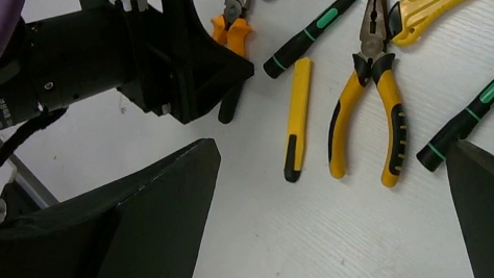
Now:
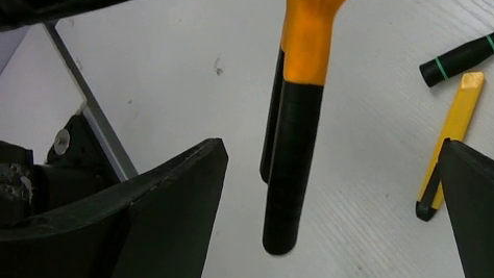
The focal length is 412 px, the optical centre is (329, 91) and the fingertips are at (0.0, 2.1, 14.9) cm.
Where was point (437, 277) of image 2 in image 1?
[311, 223]
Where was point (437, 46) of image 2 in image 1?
[272, 46]
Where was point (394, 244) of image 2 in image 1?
[277, 208]
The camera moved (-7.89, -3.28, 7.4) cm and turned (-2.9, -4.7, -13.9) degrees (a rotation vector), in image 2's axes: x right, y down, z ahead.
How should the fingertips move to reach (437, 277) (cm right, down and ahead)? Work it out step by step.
In image 1: (311, 223)
Lens distortion: small
With the camera's turn undone = (311, 223) rotated by (2.9, 4.7, 13.9) degrees = (316, 196)
Parallax in x = 316 - 437 = -121 px
Pixels from centre = 316 - 329 = -13 px
Depth = (focal length × move right - pixels from centre × move ahead) / parallax = (412 × (-7.89) - (-13) × 7.4) / (-121) = (-3250.68 - (-96.2)) / (-121) = -3154.48 / (-121) = 26.1 cm
Right of the camera ≈ 6.8 cm
Down from the camera ≈ 11.9 cm
From the fingertips = (right, down, depth) - fingertips = (6.8, 11.9, 26.1) - (0.0, 2.1, 14.9) = (6.8, 9.8, 11.2) cm
Would the fingertips close on that exact spot? no
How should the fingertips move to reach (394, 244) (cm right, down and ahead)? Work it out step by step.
In image 1: (277, 208)
Lens distortion: small
With the camera's turn undone = (277, 208) rotated by (2.9, 4.7, 13.9) degrees = (288, 174)
Parallax in x = 288 - 394 = -106 px
Pixels from centre = 288 - 329 = -41 px
Depth = (focal length × move right - pixels from centre × move ahead) / parallax = (412 × (-7.89) - (-41) × 7.4) / (-106) = (-3250.68 - (-303.4)) / (-106) = -2947.28 / (-106) = 27.8 cm
Right of the camera = (x - centre x) × depth / focal length = (394 - 329) × 27.8 / 412 = 4.4 cm
Down from the camera = (y - centre y) × depth / focal length = (244 - 91) × 27.8 / 412 = 10.3 cm
From the fingertips = (right, down, depth) - fingertips = (4.4, 10.3, 27.8) - (0.0, 2.1, 14.9) = (4.4, 8.2, 12.9) cm
Would the fingertips close on that exact spot? no
